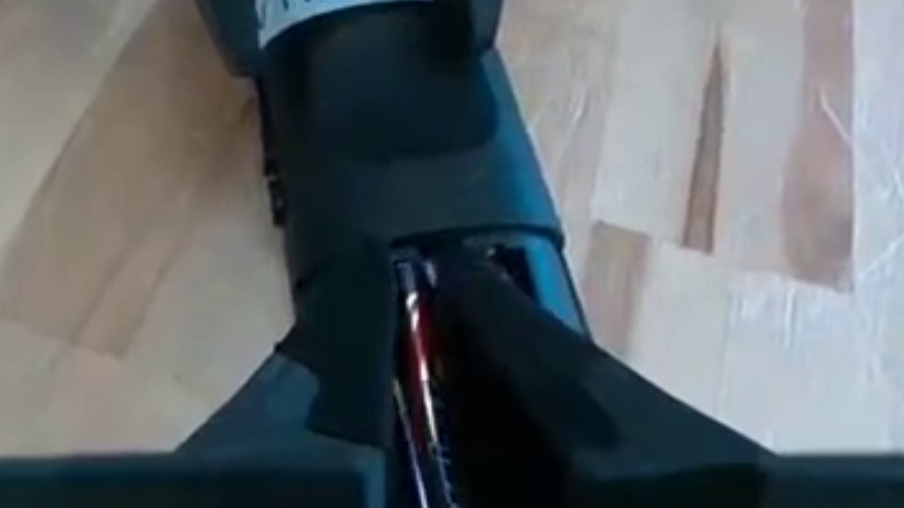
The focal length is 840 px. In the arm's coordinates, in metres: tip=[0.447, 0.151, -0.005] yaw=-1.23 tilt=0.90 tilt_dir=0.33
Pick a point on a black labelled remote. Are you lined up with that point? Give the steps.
Black labelled remote: pixel (389, 105)
Where the gripper would land if it went straight down: (416, 330)
Gap right in the image ≈ -0.005 m
Gap up in the image ≈ 0.026 m
Image right, in the arm's axes = (cos(yaw), sin(yaw)) = (cos(-1.23), sin(-1.23)) = (0.334, -0.942)
Image up, in the arm's axes = (-sin(yaw), cos(yaw)) = (0.942, 0.334)
Move = gap right · image right + gap up · image up = -0.005 · (0.334, -0.942) + 0.026 · (0.942, 0.334) = (0.023, 0.013) m
New position = tip + move = (0.447, 0.151) + (0.023, 0.013) = (0.470, 0.164) m
Distance to move = √(0.023² + 0.013²) = 0.026 m
Lined up (within 0.02 m)? 0.026 ≥ 0.02, so no
